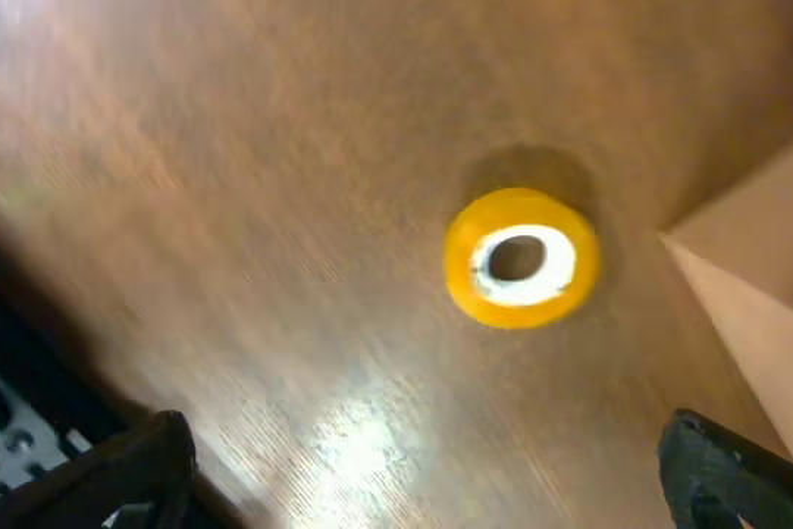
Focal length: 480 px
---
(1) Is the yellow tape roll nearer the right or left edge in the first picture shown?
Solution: right
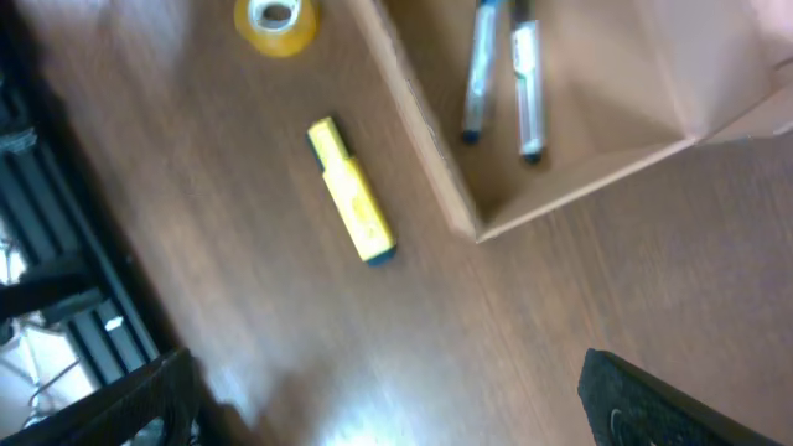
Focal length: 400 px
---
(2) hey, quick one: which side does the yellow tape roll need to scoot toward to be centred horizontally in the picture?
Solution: right
